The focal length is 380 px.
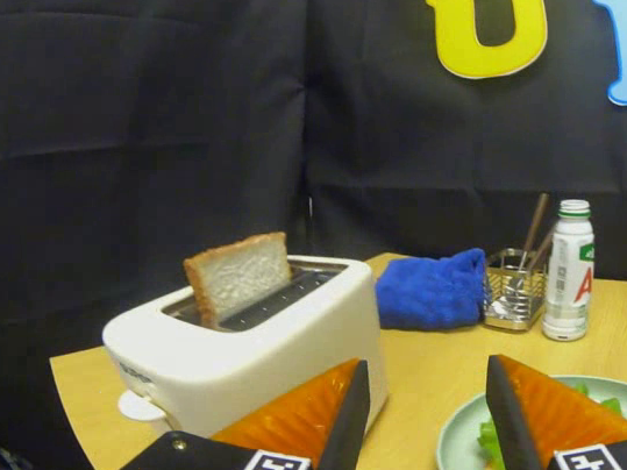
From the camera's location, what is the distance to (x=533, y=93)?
607 mm

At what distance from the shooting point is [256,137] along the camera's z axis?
110.7cm

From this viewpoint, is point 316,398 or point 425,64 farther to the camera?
point 425,64

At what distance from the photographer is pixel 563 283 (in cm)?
38.9

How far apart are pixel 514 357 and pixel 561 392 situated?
36.7 centimetres

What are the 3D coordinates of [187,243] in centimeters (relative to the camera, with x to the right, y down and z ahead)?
(-35.1, 3.1, 101.5)

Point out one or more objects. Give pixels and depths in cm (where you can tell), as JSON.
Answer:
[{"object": "white toaster", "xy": [232, 349], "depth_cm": 20.2}, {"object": "blue cloth", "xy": [432, 291], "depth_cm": 52.7}, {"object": "wire holder", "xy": [513, 291]}, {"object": "white bottle", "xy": [569, 270], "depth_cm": 38.0}, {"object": "pale green plate", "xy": [458, 460], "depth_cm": 23.2}]

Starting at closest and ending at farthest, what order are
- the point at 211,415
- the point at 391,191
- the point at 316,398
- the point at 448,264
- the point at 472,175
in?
the point at 316,398, the point at 211,415, the point at 448,264, the point at 472,175, the point at 391,191

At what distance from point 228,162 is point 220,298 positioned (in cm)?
85.3

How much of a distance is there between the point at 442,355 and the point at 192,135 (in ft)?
2.876

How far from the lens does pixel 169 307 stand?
274 mm

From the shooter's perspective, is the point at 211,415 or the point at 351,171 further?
the point at 351,171

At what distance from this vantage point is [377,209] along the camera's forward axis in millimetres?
998

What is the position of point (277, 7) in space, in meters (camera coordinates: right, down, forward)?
(-0.183, -0.838, 1.052)

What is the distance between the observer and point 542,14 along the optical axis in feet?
1.785

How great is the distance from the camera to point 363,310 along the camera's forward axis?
0.305 metres

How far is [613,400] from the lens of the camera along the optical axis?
229 mm

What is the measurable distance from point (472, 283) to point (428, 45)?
67.3 cm
